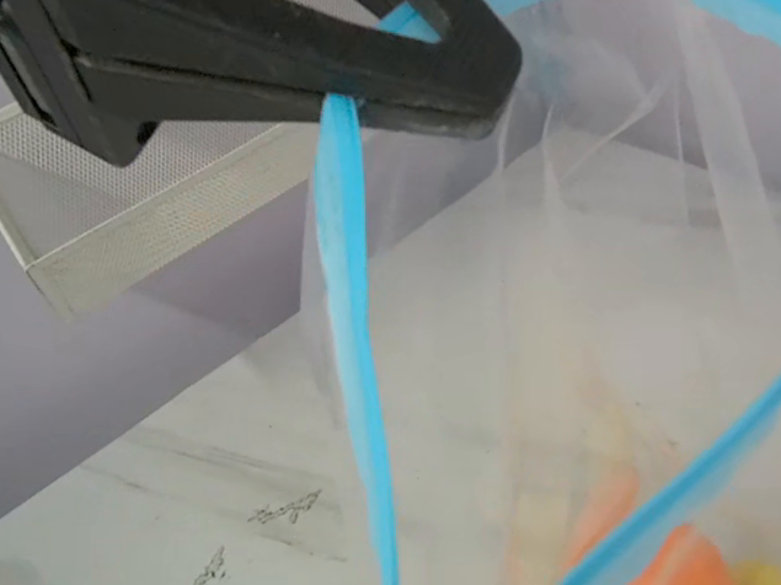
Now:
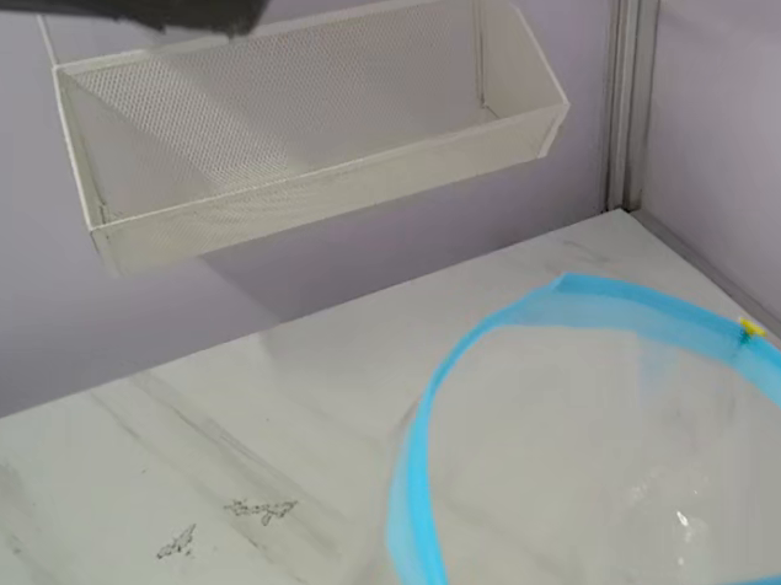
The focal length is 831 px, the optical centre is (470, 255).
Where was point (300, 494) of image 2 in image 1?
[321, 482]
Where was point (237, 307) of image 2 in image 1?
[207, 337]
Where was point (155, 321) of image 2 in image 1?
[132, 377]
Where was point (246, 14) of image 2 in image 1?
moved
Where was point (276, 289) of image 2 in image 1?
[245, 307]
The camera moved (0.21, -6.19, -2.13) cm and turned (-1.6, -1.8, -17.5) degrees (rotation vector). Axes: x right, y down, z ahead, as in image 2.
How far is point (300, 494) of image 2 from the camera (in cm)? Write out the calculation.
Same point in image 1: (321, 482)
Lens distortion: small, but non-square pixels can throw off triangulation
Depth ≈ 55.7 cm
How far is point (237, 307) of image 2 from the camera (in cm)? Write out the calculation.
Same point in image 1: (207, 337)
Lens distortion: small
Without the rotation = (207, 337) rotated by (1.6, 1.8, 17.5) degrees = (227, 235)
Shift in y = 235 - 307 = -72 px
Pixels from centre = 235 - 255 = -20 px
Depth = (focal length * move down - pixels from centre * move ahead) / shift = (831 * (-6.19) - (-20) * (-2.13)) / (-72) = (-5143.89 - 42.6) / (-72) = -5186.49 / (-72) = 72.0 cm
